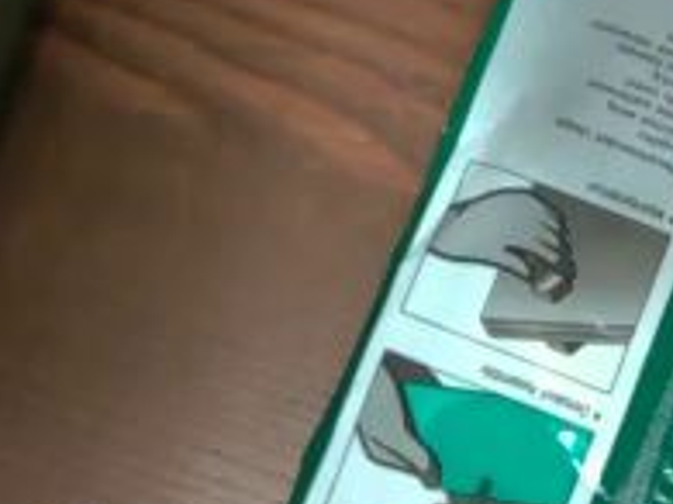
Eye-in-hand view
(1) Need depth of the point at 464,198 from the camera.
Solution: 259 mm
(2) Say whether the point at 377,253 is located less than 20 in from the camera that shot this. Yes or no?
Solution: yes
